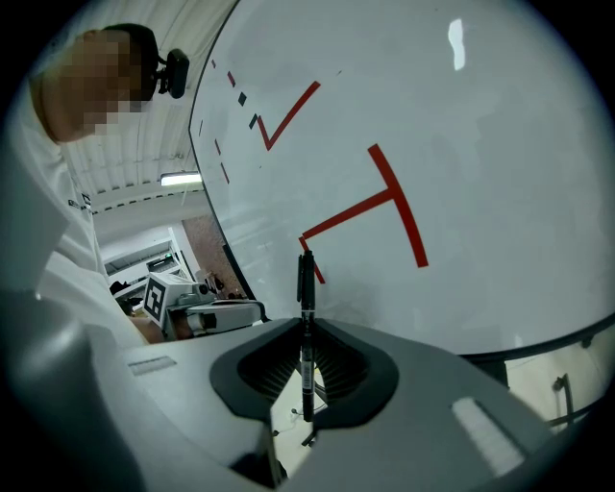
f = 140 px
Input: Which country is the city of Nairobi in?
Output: Kenya
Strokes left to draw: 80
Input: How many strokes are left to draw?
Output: 80 strokes
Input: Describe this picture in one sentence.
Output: A fisheye view from a gripper shows a black pen held in front of a large whiteboard with red tape on it, with a person with a blurred face at the left.
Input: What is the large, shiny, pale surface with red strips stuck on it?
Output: A whiteboard
Input: depth of the whiteboard marker at (x=306, y=327)
Output: About 108 mm
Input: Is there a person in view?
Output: Yes, there is a person at the left side.
